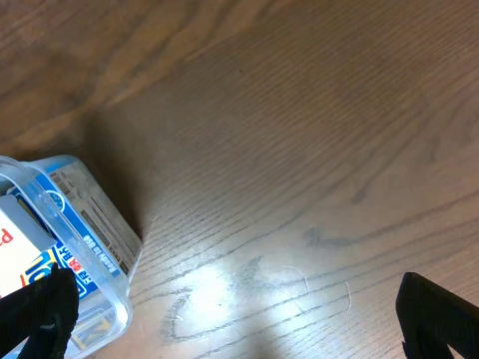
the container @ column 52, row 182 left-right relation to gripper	Left.
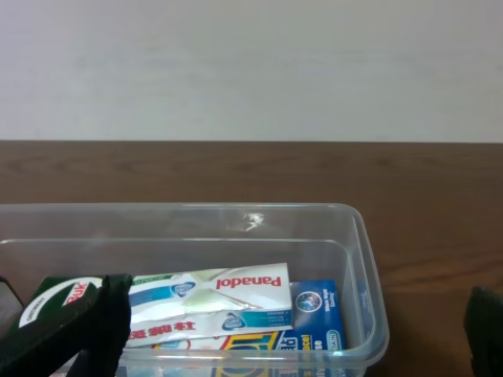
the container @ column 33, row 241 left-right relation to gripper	Left.
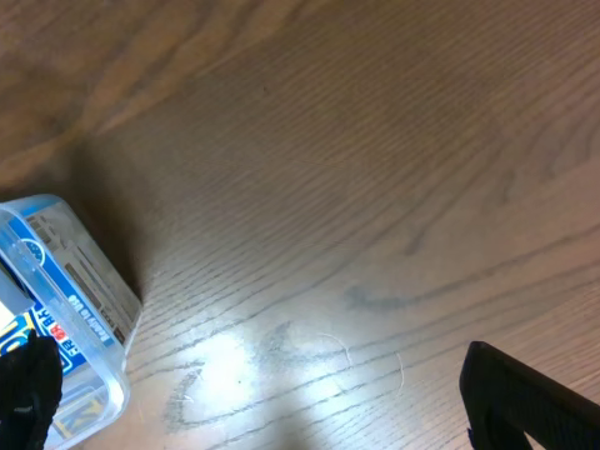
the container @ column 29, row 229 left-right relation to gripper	Left.
